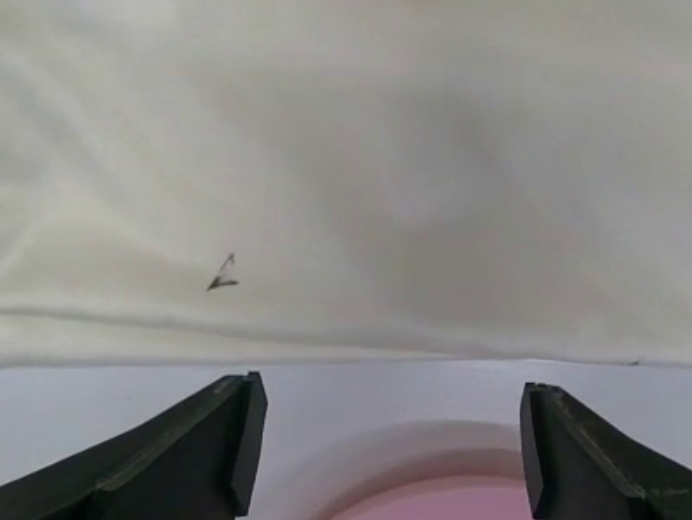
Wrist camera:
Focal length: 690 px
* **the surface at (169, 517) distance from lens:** 10.4 centimetres.
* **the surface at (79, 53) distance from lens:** 23.3 centimetres.
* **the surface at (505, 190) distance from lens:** 26.0 centimetres.
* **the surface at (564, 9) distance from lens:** 23.7 centimetres.
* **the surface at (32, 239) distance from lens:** 25.5 centimetres.
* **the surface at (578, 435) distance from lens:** 10.4 centimetres.
